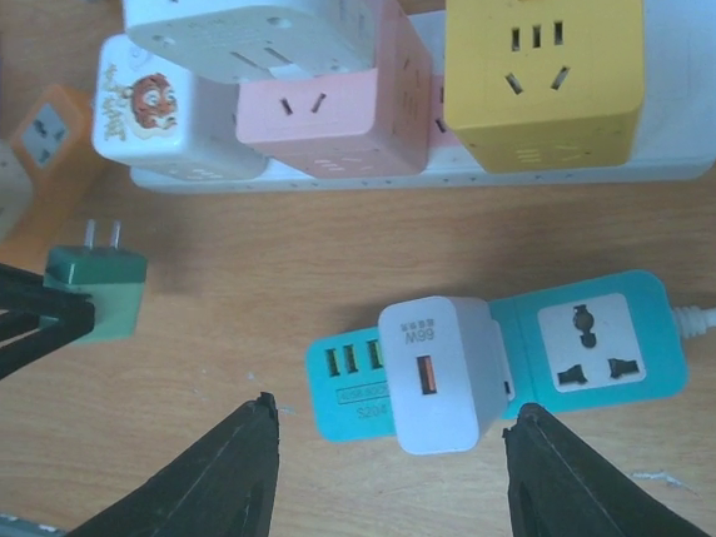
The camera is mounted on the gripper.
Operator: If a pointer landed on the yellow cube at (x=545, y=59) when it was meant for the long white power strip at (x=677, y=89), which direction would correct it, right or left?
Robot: Right
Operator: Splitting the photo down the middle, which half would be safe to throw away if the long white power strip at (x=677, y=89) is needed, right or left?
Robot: Left
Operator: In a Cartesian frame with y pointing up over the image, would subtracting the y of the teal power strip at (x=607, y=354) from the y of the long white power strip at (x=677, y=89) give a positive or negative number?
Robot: Positive
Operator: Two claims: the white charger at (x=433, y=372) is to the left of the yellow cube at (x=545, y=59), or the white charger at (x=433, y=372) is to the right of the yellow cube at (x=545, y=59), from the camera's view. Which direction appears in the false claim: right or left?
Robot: Right
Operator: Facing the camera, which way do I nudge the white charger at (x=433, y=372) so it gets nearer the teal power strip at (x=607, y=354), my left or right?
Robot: Left
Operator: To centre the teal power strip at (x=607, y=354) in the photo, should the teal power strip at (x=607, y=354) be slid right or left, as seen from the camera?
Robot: Left
